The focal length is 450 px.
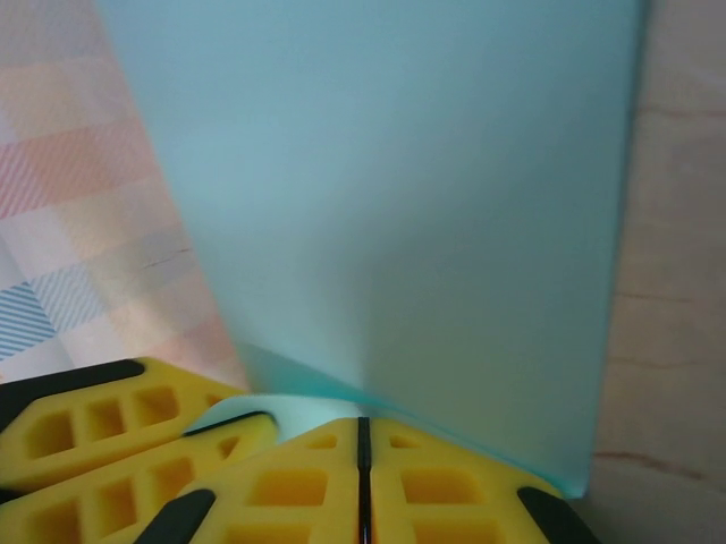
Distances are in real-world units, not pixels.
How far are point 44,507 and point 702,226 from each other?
0.409 ft

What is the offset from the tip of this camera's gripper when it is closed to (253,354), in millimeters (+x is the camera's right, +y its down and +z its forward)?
(-31, -12, 32)

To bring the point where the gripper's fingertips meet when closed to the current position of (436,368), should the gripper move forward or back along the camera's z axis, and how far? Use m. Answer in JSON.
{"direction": "back", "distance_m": 0.021}

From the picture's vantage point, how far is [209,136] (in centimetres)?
9.2

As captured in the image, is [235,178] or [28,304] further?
[28,304]

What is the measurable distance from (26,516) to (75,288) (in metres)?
0.26

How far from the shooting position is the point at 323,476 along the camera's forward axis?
68mm

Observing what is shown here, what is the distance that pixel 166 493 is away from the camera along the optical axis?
0.347 feet

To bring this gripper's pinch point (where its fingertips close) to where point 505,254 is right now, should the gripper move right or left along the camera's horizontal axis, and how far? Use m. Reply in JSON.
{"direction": "right", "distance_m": 0.017}

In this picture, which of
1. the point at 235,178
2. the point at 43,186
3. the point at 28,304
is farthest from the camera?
the point at 28,304

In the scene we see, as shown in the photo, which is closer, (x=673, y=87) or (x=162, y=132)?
(x=673, y=87)

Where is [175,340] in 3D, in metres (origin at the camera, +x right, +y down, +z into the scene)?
(-0.073, 0.027, 0.178)

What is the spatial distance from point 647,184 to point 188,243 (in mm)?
112

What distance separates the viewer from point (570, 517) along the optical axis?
0.180ft

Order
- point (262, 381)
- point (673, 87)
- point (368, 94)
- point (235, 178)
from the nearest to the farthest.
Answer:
point (673, 87), point (368, 94), point (235, 178), point (262, 381)

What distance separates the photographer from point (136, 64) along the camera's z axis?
0.10 m

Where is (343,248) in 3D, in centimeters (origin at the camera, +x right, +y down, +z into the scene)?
(-0.2, -0.4, 7.6)

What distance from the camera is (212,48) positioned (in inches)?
3.07

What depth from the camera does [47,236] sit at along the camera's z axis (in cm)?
30.1

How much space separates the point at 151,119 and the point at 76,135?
0.07m

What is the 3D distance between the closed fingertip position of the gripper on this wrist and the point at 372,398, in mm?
11

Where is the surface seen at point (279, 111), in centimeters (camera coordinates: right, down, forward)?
(-1.3, -2.6, 7.3)

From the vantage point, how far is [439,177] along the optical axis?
56mm

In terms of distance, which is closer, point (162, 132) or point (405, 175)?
point (405, 175)

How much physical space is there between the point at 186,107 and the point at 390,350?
0.07 metres

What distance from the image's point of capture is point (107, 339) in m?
0.31

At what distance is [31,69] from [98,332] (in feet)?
0.70
